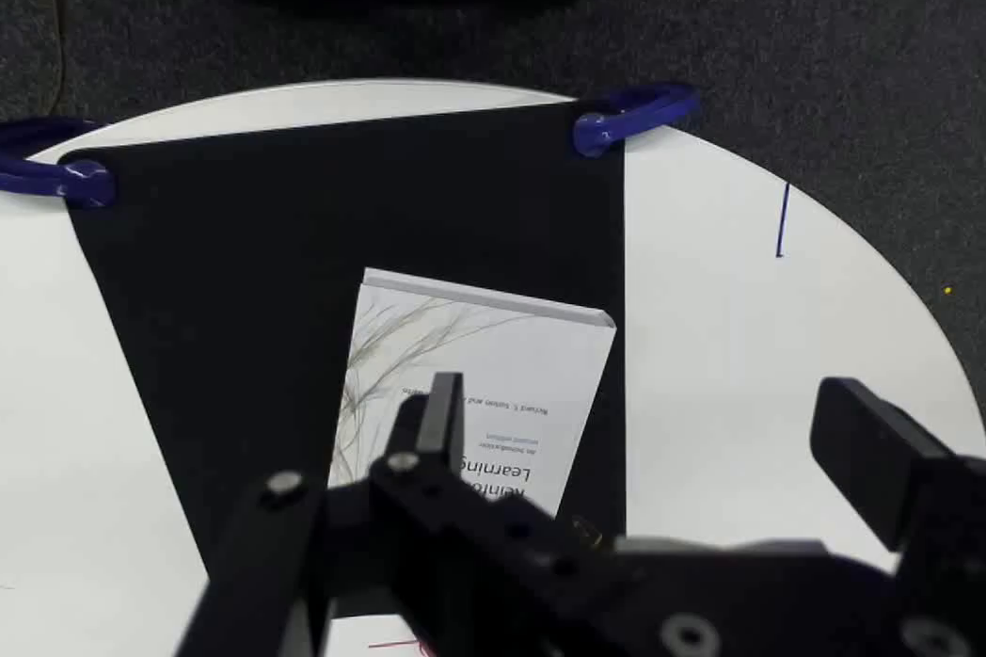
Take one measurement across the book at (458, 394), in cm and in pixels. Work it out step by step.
True span ≈ 18.1 cm
Endpoints: (345, 376), (586, 416)
Span in the image = √((586 - 345)² + (416 - 376)²) = 244 px
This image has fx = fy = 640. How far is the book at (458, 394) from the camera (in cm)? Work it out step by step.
Depth = focal length · true span / span in the image = 640 · 18.1 / 244 = 47.5 cm
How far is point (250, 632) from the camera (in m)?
0.07
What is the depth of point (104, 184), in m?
0.41
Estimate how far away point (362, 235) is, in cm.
45.2
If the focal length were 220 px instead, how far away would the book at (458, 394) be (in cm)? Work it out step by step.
Depth = focal length · true span / span in the image = 220 · 18.1 / 244 = 16.3 cm
